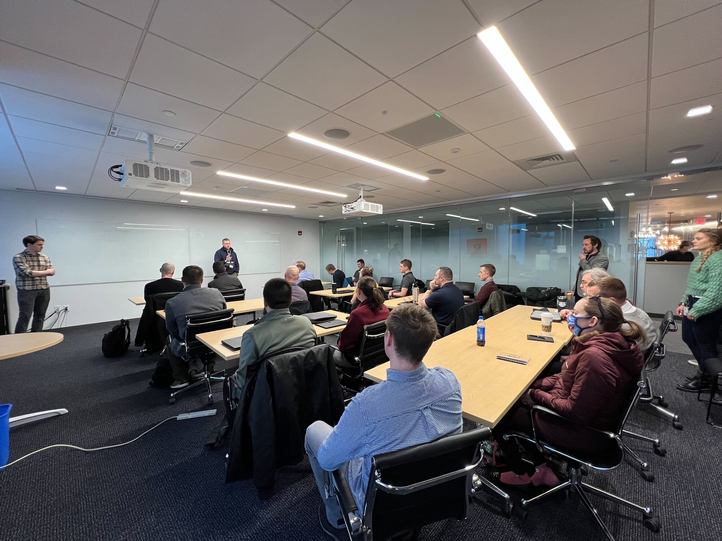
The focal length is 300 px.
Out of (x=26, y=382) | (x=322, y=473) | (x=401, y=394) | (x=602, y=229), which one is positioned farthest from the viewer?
(x=602, y=229)

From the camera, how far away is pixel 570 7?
1.59 m

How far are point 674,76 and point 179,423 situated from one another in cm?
483

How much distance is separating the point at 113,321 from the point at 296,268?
18.9 feet

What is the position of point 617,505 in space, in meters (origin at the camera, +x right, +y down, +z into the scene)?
(1.51, 1.39, 1.75)

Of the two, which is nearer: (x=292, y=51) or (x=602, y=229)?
(x=292, y=51)

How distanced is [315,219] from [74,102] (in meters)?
8.25

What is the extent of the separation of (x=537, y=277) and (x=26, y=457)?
7743 millimetres

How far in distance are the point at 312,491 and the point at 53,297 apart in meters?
7.47

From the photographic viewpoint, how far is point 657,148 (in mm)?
3664

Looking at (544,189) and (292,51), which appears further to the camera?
(544,189)

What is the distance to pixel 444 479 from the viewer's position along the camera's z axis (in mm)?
1014

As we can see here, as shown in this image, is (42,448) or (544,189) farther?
(544,189)

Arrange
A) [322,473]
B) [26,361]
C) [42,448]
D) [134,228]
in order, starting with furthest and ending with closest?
[134,228] → [26,361] → [42,448] → [322,473]

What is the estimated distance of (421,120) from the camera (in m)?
2.92

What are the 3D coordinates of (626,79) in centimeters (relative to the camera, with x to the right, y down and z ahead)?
(198, -142, 221)

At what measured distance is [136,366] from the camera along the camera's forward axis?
4.01 metres

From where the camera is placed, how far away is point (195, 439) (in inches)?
95.4

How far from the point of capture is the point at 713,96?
2439mm

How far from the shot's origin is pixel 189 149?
3.65 metres

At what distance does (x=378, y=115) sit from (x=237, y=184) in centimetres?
364

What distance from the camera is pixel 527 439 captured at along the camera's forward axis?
65.0 inches

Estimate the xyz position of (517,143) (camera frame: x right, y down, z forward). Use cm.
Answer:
(187, -152, 355)
